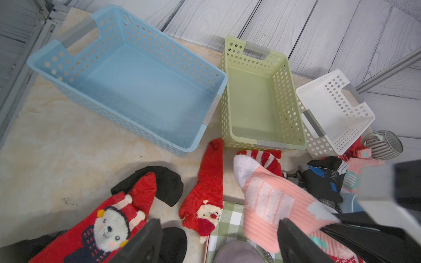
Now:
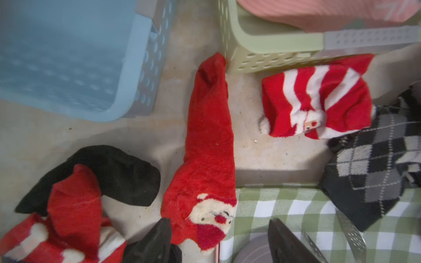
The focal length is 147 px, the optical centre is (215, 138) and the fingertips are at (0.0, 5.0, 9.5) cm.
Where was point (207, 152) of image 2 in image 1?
[210, 179]
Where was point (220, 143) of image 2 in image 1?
[216, 176]
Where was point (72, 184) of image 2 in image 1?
[149, 179]
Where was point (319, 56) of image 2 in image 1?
[259, 147]
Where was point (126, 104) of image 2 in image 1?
[194, 148]
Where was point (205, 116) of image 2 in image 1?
[211, 163]
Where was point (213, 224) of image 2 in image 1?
[209, 220]
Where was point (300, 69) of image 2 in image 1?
[252, 150]
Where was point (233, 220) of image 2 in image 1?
[219, 222]
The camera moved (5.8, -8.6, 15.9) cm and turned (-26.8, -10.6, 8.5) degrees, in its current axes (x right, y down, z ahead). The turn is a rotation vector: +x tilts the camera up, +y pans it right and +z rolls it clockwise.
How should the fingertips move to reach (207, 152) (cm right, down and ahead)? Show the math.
Same point in image 1: (210, 179)
Lens distortion: small, but non-square pixels can throw off triangulation
Depth ~ 14.8 cm
Right of the camera ~ -0.8 cm
Down from the camera ~ 1.2 cm
Offset = (right, down, depth) - fingertips = (-0.8, 1.2, 14.8) - (0.0, 5.0, 9.5) = (-0.8, -3.8, 5.3) cm
Would closing now pinch that exact spot? no
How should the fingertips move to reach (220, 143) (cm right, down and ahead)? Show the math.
Same point in image 1: (216, 176)
Lens distortion: small, but non-square pixels can throw off triangulation
Depth ~ 14.9 cm
Right of the camera = (x - centre x) * depth / focal length = (220 - 215) * 14.9 / 147 = 0.5 cm
Down from the camera = (y - centre y) * depth / focal length = (143 - 138) * 14.9 / 147 = 0.5 cm
Offset = (right, down, depth) - fingertips = (0.5, 0.5, 14.9) - (0.0, 5.0, 9.5) = (0.5, -4.5, 5.4) cm
Would closing now pinch that exact spot? no
